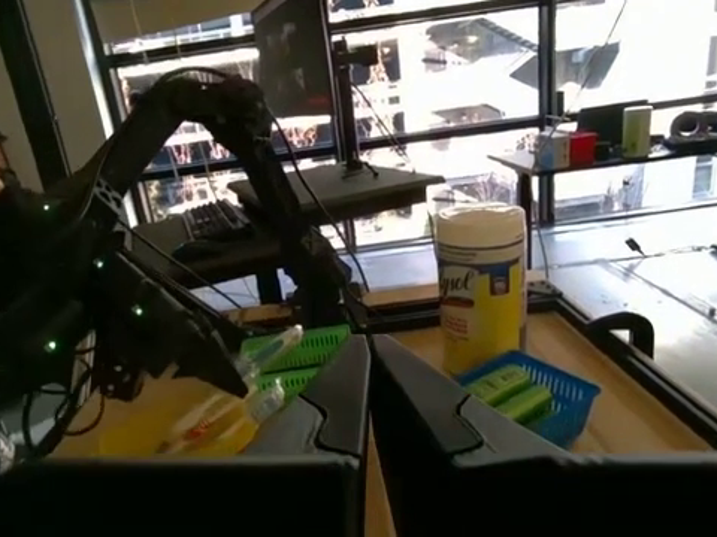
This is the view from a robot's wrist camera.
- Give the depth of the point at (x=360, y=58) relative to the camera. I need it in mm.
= 1342
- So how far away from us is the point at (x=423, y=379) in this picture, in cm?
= 8.0
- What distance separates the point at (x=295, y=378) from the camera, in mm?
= 597
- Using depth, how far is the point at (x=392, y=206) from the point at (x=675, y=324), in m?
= 1.824
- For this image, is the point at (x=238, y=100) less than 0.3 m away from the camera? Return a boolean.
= false
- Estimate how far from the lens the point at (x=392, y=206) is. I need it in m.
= 1.184
